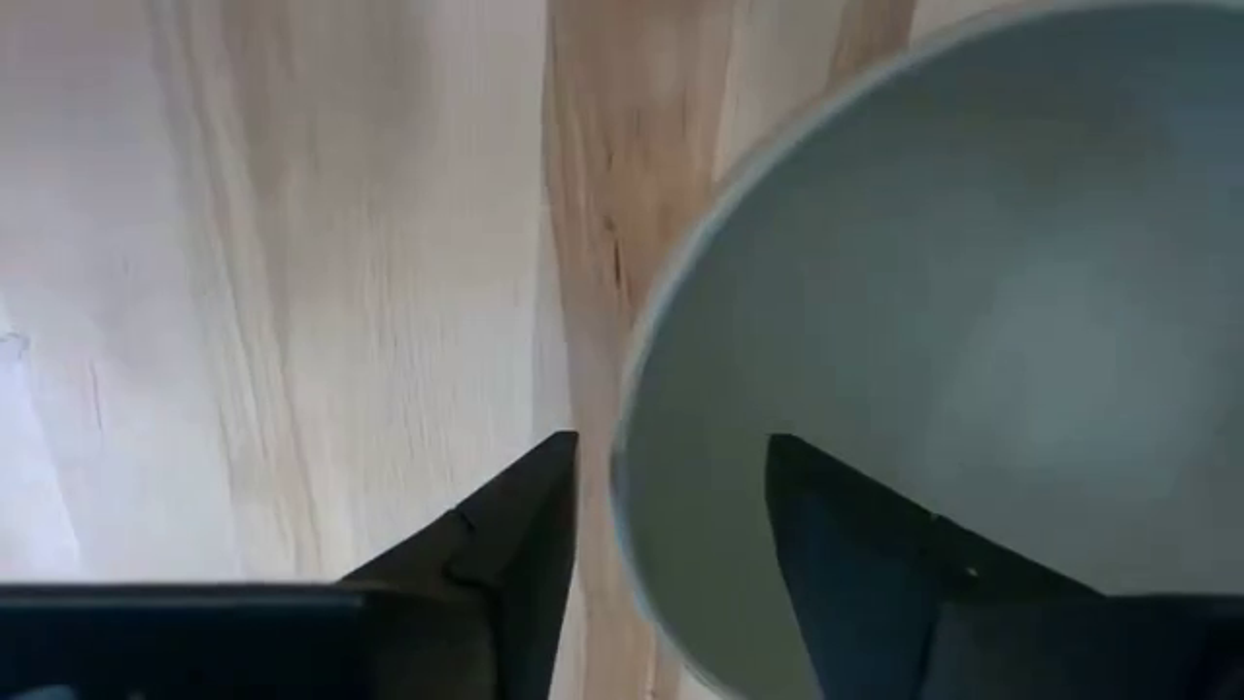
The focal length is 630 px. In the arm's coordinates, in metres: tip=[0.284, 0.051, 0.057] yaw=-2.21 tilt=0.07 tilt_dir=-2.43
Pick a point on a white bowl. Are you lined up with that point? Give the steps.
White bowl: at (947, 304)
Going straight down, the gripper lands at: (644, 328)
Error right in the picture: about 0.075 m
Error up in the picture: about 0.011 m
Picture right, in the arm's axes = (cos(yaw), sin(yaw)) = (cos(-2.21), sin(-2.21)) = (-0.597, -0.803)
Picture up, in the arm's axes = (-sin(yaw), cos(yaw)) = (0.803, -0.597)
Move = error right * picture right + error up * picture up = 0.075 * (-0.597, -0.803) + 0.011 * (0.803, -0.597) = (-0.036, -0.067) m
Target = tip + move = (0.284, 0.051) + (-0.036, -0.067) = (0.248, -0.016) m
Length of the move = sqrt((-0.036)^2 + (-0.067)^2) = 0.076 m
Lined up (within 0.02 m)? 0.076 >= 0.02, so no
